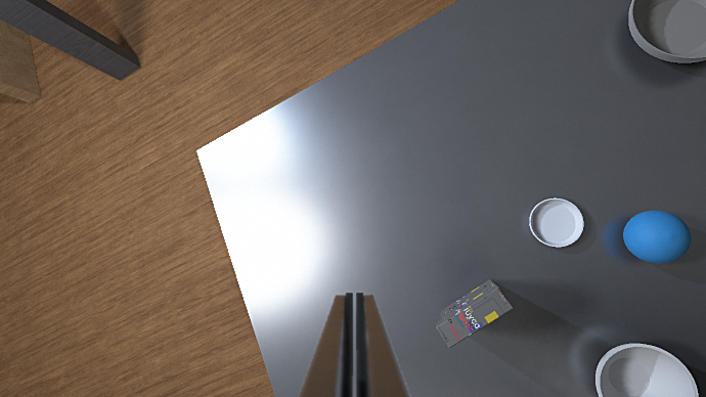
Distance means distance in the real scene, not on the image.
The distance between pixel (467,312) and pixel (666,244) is 21.5 cm.
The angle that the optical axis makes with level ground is 71°.
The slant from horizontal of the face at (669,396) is 58°.
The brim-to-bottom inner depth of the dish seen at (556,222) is 1.0 cm.
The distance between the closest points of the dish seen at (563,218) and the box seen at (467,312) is 7.4 cm.
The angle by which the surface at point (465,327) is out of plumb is 90°.
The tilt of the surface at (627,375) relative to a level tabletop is 0°.
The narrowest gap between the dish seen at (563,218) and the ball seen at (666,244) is 3.8 cm.
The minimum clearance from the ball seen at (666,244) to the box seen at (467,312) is 14.3 cm.
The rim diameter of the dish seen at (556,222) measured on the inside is 5.5 cm.
